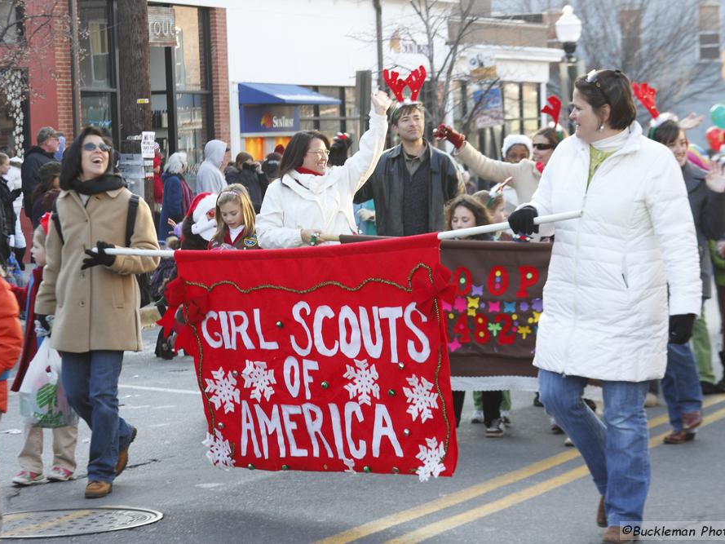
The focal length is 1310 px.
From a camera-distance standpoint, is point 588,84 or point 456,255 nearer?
point 588,84

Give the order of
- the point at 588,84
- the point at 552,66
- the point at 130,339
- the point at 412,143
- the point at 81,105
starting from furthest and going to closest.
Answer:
the point at 552,66, the point at 81,105, the point at 412,143, the point at 130,339, the point at 588,84

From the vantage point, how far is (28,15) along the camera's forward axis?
18566 millimetres

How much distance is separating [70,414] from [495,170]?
12.8ft

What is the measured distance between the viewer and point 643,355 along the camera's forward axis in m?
5.46

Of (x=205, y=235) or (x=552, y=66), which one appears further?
(x=552, y=66)

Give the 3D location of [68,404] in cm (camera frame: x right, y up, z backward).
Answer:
(-157, -71, -698)

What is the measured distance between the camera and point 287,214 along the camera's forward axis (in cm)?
769

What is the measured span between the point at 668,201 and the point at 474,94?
949 inches

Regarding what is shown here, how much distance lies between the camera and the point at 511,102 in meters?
39.8

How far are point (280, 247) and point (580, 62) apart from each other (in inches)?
1128

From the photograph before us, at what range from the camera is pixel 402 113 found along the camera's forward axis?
331 inches

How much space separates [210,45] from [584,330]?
21.3 meters

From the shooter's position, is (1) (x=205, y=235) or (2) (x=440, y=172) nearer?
(2) (x=440, y=172)

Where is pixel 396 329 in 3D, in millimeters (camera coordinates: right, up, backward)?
(151, -252, -5749)

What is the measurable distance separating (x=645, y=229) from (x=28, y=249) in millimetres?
16131

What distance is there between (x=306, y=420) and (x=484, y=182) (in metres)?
20.7

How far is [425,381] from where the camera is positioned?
18.7 feet

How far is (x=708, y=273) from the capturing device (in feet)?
29.2

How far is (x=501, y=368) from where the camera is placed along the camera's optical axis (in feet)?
25.5

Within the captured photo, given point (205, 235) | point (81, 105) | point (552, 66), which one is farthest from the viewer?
point (552, 66)

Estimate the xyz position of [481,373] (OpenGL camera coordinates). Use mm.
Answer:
(712, -604, -7794)

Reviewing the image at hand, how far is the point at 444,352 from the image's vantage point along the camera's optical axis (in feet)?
18.6
